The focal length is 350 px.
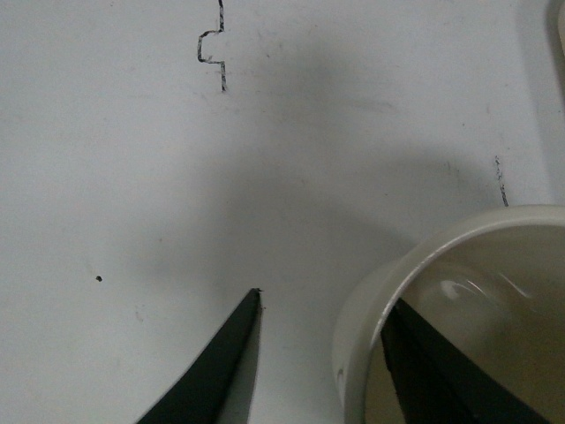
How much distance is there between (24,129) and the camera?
0.186 m

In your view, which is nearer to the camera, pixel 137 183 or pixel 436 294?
pixel 436 294

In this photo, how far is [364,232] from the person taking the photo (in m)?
0.168

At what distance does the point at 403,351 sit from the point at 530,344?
102 mm

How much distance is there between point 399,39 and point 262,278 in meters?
0.147

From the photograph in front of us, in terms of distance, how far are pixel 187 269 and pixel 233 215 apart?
0.110 ft

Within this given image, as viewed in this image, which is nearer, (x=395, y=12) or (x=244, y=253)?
(x=244, y=253)

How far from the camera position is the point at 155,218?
173 mm

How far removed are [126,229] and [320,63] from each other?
132 mm

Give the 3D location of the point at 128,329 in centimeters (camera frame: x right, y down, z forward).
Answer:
(-7.1, 5.2, 16.2)

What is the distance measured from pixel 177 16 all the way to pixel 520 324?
23.2cm

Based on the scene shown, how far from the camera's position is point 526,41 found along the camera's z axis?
0.186 metres

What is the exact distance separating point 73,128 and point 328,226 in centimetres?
14.3

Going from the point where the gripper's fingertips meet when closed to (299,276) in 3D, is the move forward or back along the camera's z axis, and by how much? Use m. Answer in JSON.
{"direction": "forward", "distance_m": 0.063}

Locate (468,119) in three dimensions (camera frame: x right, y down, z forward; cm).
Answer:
(9.5, -5.0, 17.8)

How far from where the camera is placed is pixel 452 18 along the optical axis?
191 millimetres

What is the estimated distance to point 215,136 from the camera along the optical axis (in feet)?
0.595

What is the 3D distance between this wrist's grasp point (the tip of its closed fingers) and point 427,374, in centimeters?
3.8

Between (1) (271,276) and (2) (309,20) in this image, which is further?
(2) (309,20)

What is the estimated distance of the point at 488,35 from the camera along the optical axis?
18.8 centimetres

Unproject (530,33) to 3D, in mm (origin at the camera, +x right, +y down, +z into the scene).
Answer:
(133, -99, 188)

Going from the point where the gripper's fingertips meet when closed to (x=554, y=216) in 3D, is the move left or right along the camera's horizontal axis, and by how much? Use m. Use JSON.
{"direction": "right", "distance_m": 0.062}

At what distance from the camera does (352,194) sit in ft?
0.564

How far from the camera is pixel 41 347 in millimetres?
162

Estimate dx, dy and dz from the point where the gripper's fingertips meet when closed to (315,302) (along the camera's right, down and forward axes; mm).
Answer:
(7, 18, 60)
